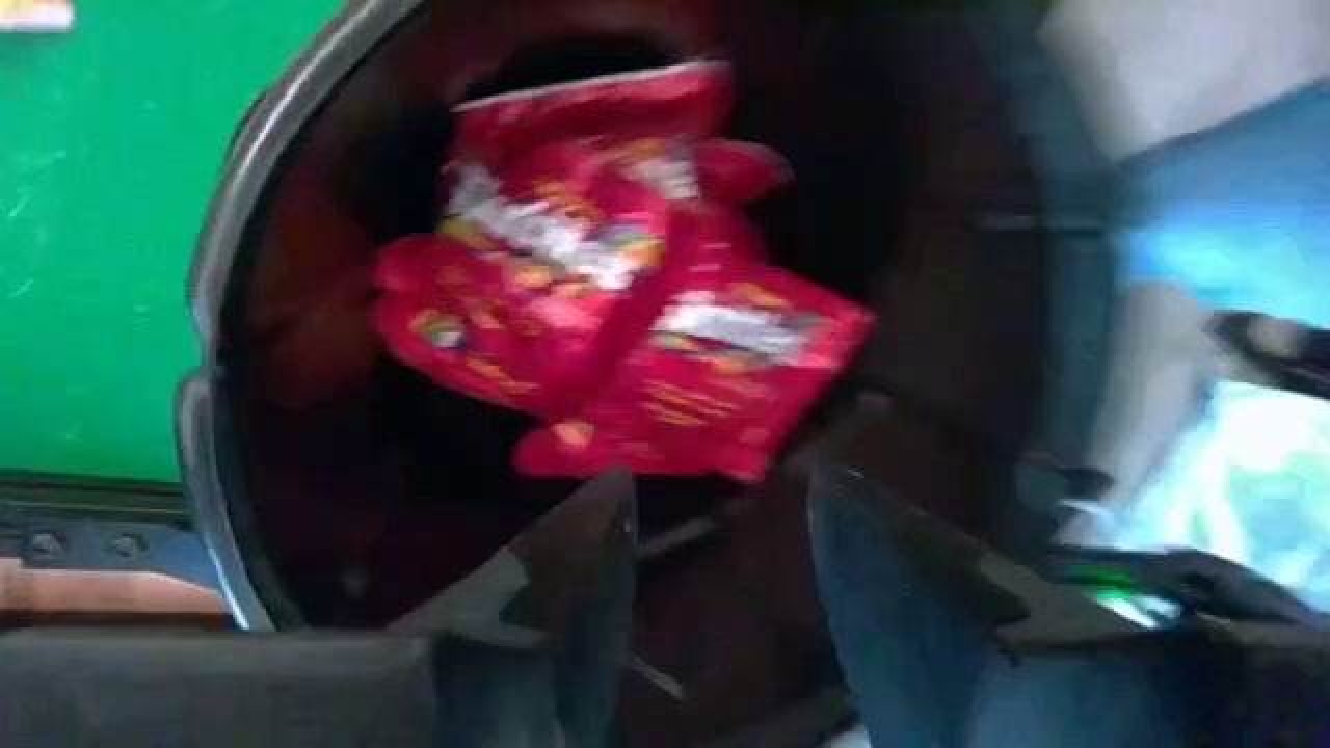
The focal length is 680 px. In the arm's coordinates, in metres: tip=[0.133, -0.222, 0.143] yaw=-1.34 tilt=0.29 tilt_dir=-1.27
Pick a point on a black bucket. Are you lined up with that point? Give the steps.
Black bucket: at (229, 395)
Spot straight below the gripper: (580, 306)
Gap right in the image ~ -0.073 m
Gap up in the image ~ 0.021 m, ignoring height (the point only appears below the landing spot because of the viewpoint)
Image right, in the arm's axes = (cos(yaw), sin(yaw)) = (cos(-1.34), sin(-1.34)) = (0.229, -0.973)
Image up, in the arm's axes = (-sin(yaw), cos(yaw)) = (0.973, 0.229)
Move = gap right * image right + gap up * image up = -0.073 * (0.229, -0.973) + 0.021 * (0.973, 0.229) = (0.004, 0.076) m
Target = tip + move = (0.133, -0.222) + (0.004, 0.076) = (0.137, -0.146) m
Distance to move = sqrt(0.004**2 + 0.076**2) = 0.076 m
Lined up (within 0.02 m)? 0.076 >= 0.02, so no
